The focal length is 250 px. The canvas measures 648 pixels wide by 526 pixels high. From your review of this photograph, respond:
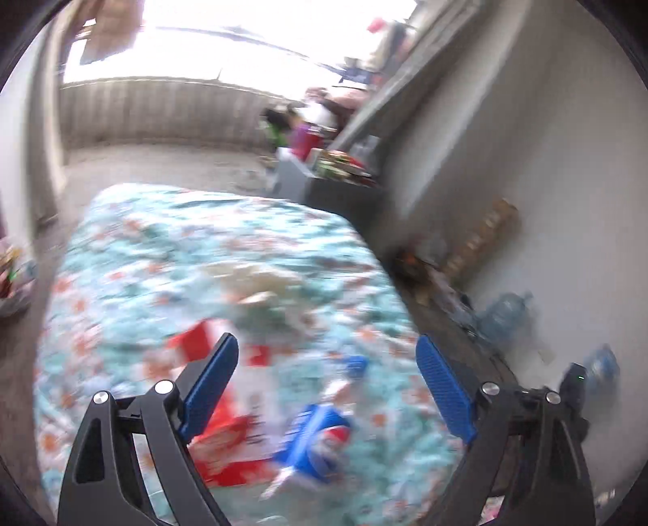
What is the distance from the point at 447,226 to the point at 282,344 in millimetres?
1871

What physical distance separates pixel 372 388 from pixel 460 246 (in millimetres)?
1682

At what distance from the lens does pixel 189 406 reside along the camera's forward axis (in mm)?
65

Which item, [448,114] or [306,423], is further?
[448,114]

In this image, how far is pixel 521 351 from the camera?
1.365 meters

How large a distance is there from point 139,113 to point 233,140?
1.007m

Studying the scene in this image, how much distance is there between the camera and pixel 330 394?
300 mm

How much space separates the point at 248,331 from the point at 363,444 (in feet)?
0.735

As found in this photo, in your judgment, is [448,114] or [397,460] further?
[448,114]

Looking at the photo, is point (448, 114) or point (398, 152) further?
point (398, 152)

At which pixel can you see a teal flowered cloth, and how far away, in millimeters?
(162,251), 348 millimeters

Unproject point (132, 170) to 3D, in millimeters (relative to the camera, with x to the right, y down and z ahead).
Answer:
(-1388, -747, 1289)

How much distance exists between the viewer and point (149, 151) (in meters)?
1.533

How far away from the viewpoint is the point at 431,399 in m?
0.365

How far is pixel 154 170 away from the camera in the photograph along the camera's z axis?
138.5cm

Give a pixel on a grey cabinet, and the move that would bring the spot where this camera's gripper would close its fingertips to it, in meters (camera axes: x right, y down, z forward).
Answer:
[324, 190], offset (0.003, -0.442, 1.057)

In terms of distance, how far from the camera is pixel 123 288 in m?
0.274

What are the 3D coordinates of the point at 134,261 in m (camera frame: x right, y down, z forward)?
(-0.302, -0.019, 0.313)

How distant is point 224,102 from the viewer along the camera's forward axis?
5.637ft
